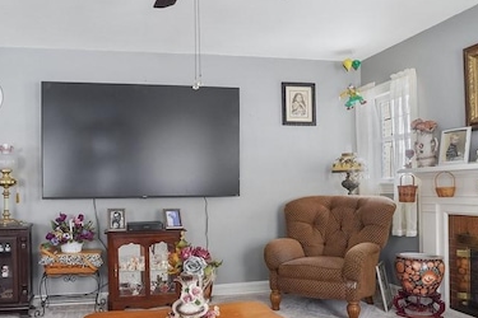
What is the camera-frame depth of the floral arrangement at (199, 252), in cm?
207.4
